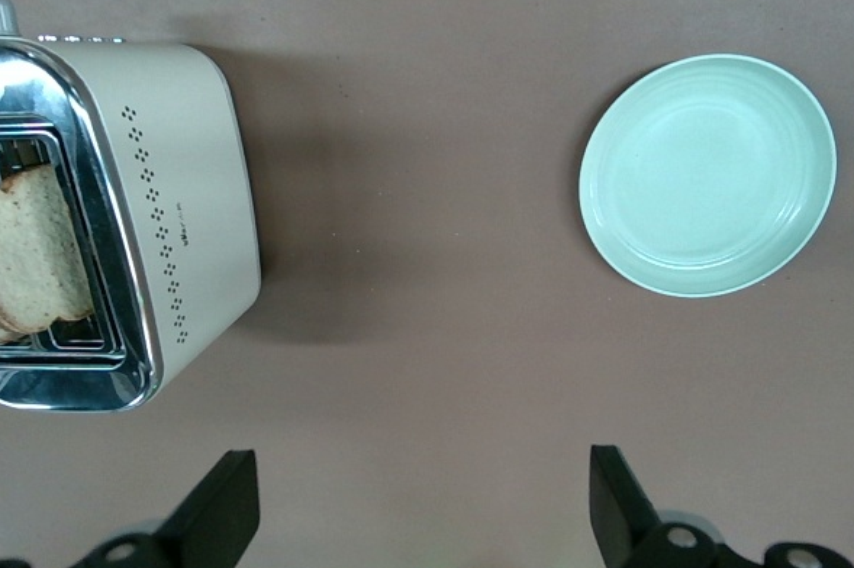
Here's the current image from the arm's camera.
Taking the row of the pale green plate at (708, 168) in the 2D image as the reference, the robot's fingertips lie below it.
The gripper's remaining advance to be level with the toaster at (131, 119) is 198 mm.
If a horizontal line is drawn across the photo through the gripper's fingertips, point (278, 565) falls below it.
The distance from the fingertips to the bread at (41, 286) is 316 mm.
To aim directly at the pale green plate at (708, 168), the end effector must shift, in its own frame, up.
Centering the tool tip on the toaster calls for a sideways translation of 199 mm to the left.
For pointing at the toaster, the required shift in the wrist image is up.
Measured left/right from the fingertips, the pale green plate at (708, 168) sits 211 mm to the right.
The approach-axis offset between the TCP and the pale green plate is 306 mm.
